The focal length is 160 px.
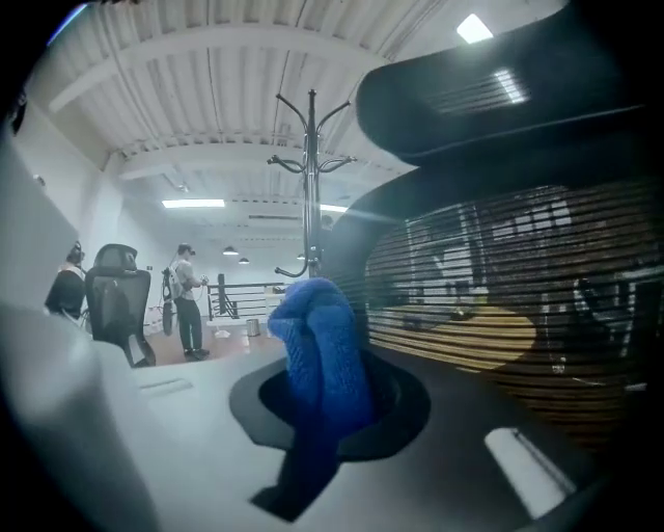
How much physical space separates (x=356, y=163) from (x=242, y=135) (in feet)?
6.074

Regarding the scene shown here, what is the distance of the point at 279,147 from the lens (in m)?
1.953

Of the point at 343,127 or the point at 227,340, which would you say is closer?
the point at 343,127

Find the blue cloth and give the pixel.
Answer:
(322,342)

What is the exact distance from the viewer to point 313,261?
44.2cm

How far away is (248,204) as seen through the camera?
11.886ft

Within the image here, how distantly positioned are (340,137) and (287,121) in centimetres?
78.4

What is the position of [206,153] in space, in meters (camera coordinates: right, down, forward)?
(-1.804, -1.564, 1.567)

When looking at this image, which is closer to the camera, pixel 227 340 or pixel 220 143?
pixel 220 143

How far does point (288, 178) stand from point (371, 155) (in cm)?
164.2

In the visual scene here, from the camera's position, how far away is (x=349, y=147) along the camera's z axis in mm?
2103

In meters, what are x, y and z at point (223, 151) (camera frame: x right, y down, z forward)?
(-1.573, -1.597, 1.656)

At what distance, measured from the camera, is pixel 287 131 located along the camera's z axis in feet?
5.600

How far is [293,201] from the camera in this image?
382.9cm

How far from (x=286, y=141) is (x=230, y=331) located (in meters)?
3.724

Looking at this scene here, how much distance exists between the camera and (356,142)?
79.42 inches

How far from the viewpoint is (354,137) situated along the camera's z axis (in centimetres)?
191.6
